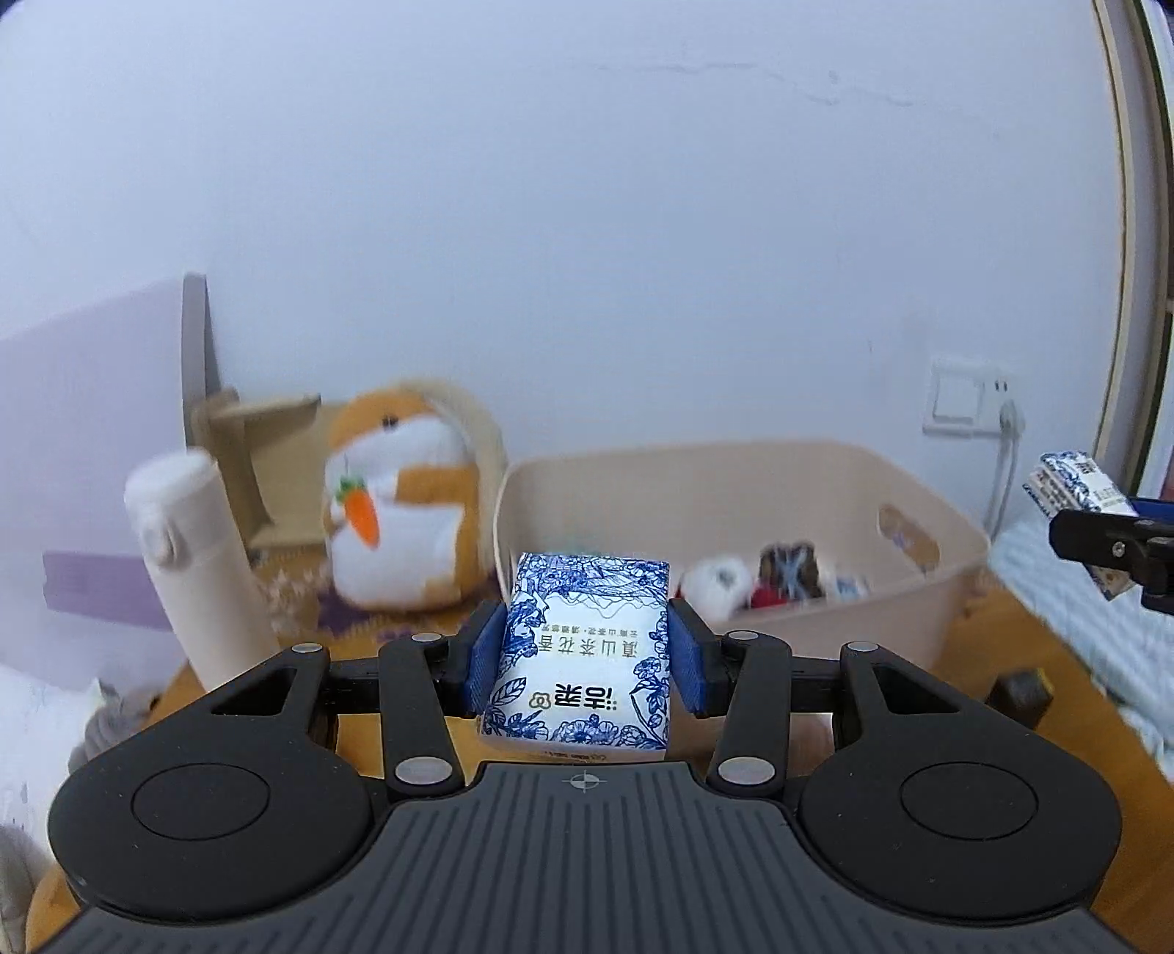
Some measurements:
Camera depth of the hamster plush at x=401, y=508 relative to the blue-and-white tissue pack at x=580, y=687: farther.
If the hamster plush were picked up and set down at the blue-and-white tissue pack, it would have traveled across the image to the right.
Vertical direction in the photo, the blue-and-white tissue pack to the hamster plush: up.
